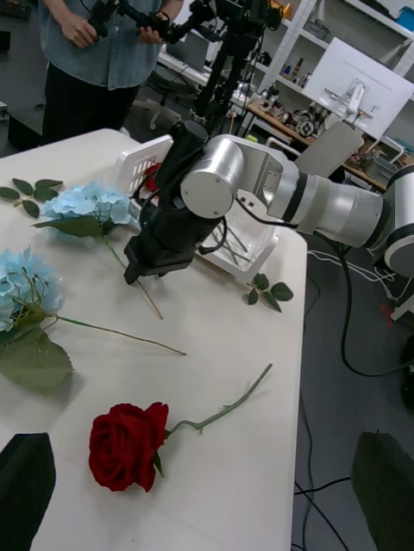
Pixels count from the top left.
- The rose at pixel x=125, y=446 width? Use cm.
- roughly 7 cm
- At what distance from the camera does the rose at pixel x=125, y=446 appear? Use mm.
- Roughly 331 mm.
